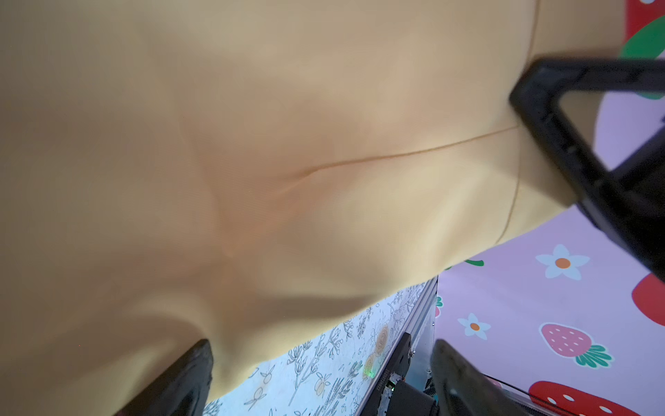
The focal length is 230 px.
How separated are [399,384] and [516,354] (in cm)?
37.0

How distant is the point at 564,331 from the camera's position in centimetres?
43.8

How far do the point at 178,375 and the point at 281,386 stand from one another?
0.116 meters

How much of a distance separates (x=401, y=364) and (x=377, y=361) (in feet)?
0.250

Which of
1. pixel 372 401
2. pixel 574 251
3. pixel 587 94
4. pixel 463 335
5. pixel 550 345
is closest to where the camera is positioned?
pixel 587 94

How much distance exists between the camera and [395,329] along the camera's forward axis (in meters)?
0.358

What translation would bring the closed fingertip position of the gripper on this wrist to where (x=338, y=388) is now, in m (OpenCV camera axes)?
(0.017, 0.112, 0.144)

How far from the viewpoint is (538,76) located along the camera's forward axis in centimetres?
8.2

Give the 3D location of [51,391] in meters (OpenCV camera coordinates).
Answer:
(-0.089, 0.052, 0.075)

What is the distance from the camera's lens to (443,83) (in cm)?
8.9

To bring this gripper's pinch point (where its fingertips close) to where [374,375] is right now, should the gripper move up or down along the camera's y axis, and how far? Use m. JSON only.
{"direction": "down", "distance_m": 0.145}

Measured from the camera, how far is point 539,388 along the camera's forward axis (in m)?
0.498

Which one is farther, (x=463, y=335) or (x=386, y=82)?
(x=463, y=335)

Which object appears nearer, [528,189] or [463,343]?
[528,189]

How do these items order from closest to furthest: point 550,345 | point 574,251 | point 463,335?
1. point 574,251
2. point 550,345
3. point 463,335

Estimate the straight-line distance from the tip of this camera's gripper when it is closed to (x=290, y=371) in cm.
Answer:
10.1

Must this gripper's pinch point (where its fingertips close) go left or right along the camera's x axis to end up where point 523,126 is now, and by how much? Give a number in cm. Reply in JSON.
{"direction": "right", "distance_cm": 8.0}

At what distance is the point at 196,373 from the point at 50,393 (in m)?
0.046

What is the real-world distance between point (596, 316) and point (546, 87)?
0.544 m

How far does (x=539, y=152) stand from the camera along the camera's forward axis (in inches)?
3.71

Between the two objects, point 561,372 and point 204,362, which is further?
point 561,372

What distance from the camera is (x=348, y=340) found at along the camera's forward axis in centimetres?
24.0

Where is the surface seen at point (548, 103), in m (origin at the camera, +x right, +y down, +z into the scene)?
(0.082, -0.039, 0.084)

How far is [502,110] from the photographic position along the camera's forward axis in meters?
0.090

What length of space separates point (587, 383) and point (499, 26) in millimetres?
667

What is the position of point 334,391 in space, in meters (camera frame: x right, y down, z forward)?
(0.012, 0.160, 0.230)

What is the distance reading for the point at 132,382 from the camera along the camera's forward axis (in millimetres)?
88
